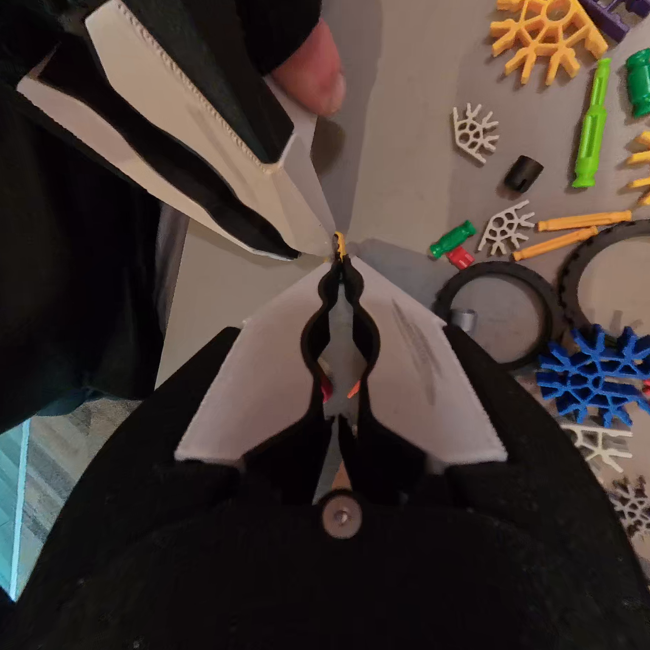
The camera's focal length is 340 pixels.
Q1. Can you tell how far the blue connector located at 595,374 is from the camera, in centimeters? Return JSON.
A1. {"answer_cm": 10.8}

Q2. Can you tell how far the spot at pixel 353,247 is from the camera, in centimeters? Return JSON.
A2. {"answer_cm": 14.8}

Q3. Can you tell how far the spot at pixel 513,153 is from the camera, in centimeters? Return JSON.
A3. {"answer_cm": 11.2}

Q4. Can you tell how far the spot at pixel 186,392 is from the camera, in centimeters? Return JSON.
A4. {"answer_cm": 7.9}

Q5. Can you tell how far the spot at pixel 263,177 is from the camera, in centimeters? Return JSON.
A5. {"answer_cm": 9.0}

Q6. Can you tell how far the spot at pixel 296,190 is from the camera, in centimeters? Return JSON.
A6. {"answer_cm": 9.7}

